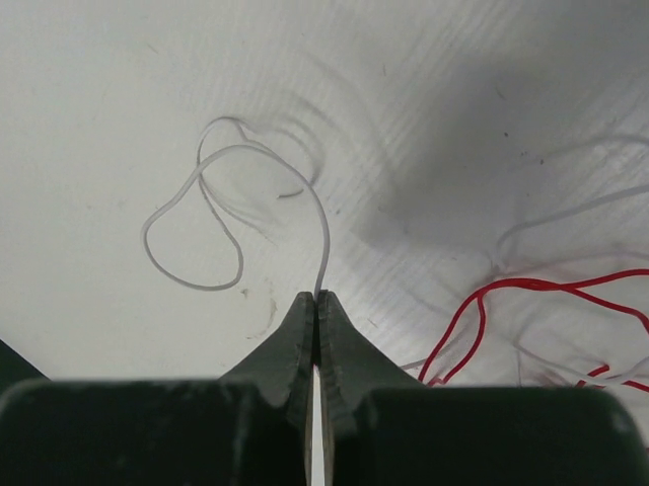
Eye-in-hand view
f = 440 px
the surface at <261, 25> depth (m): 0.144
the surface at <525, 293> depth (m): 0.152
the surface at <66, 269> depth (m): 0.265
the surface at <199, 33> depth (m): 0.154
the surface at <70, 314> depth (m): 0.289
